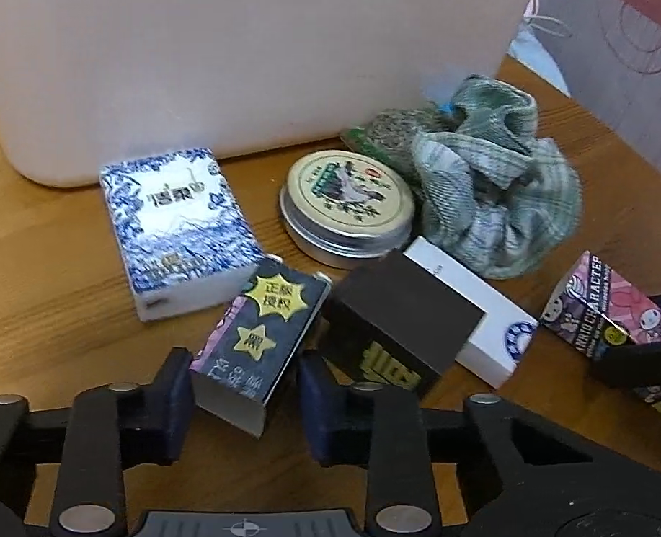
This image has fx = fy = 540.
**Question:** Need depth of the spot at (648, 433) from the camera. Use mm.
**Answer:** Roughly 196 millimetres.

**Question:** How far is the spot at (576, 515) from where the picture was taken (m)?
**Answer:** Around 0.062 metres.

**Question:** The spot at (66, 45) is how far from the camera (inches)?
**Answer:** It's roughly 5.9 inches from the lens.

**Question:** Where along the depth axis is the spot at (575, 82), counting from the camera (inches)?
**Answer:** It's about 28.1 inches away.

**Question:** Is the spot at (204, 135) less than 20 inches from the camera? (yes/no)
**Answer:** Yes.

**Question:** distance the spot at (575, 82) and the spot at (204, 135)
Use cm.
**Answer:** Approximately 69.1 centimetres.

